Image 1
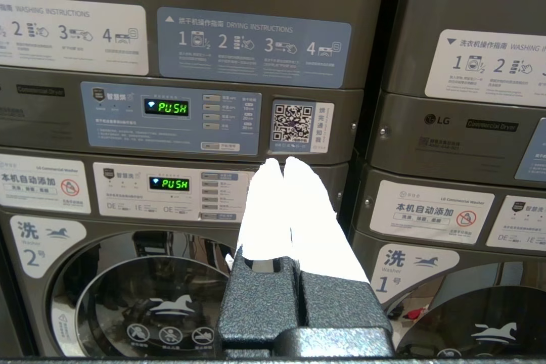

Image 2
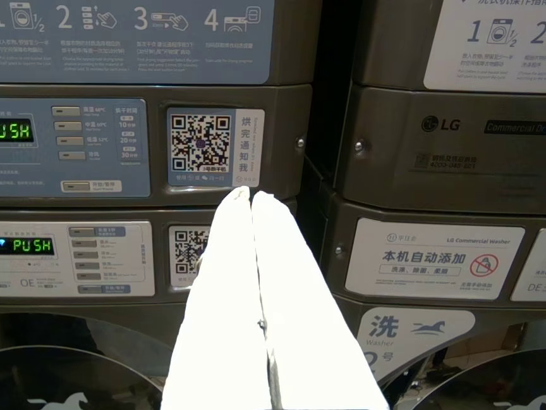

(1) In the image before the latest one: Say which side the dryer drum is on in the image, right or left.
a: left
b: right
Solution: a: left
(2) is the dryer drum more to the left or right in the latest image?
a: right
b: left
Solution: a: right
